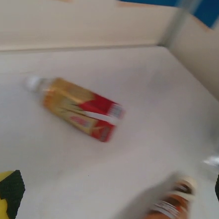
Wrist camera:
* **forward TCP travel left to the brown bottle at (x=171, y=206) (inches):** 4.6
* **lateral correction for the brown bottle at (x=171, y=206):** right
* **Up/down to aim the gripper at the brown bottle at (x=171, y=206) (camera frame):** down
